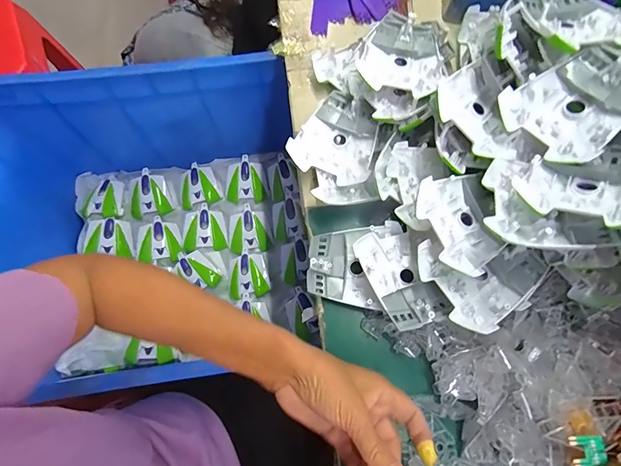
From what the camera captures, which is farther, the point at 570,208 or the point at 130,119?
the point at 130,119

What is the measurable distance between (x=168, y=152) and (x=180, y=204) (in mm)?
117

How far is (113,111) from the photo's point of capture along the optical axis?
662mm

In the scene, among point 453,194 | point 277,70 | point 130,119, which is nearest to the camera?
point 453,194

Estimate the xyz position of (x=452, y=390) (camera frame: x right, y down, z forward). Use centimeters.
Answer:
(14.1, 15.6, 35.5)

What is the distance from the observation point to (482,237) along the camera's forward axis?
1.196ft

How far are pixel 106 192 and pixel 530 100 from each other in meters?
0.81

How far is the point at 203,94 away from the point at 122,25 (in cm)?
139.6

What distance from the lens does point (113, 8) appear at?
5.379ft

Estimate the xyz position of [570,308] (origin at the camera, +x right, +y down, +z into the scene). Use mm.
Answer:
(273, 80, 372)

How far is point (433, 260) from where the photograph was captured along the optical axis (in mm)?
370

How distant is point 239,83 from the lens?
625 mm

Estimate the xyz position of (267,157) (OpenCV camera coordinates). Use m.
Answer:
(-0.099, -0.173, 0.836)

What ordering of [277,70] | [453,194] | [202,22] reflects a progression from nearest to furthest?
[453,194] → [277,70] → [202,22]

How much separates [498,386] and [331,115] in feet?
1.14

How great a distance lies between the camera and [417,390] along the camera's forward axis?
1.258 feet

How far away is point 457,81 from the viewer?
0.36 m

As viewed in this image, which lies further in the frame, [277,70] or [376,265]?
[277,70]

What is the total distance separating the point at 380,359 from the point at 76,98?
0.64 metres

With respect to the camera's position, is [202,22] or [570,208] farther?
[202,22]

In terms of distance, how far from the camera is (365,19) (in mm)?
542

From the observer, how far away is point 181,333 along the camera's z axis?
0.32 meters

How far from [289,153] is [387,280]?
18.7cm
